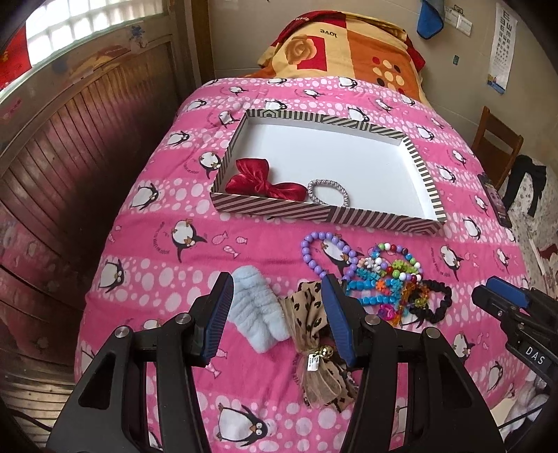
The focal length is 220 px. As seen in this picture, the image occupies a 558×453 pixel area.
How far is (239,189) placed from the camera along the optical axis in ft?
0.879

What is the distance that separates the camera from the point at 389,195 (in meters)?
0.304

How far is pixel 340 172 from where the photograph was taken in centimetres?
32.5

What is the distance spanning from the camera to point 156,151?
347 mm

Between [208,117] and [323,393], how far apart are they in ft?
1.597

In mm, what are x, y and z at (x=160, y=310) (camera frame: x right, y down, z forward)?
(-129, 92, 203)

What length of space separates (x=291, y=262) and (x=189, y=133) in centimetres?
31.3

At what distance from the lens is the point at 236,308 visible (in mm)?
176

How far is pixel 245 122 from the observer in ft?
1.192

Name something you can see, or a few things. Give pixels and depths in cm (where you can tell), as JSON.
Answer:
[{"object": "silver bracelet", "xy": [328, 192]}, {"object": "leopard bow", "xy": [307, 307], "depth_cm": 18.3}, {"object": "pale blue fluffy scrunchie", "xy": [258, 314], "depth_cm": 18.0}, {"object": "phone", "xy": [499, 206]}, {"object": "red satin bow", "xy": [265, 181], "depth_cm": 27.8}, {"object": "black scrunchie", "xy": [432, 303], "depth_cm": 21.2}]

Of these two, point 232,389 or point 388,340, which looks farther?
point 232,389

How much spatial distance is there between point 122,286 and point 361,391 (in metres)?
0.273

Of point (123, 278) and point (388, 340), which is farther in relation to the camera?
point (123, 278)

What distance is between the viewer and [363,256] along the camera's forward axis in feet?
0.817

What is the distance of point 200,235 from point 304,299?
0.497ft

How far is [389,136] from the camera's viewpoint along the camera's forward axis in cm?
36.9

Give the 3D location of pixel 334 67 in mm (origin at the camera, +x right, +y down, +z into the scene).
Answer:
(170, -464, 477)

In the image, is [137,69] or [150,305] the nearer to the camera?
[150,305]
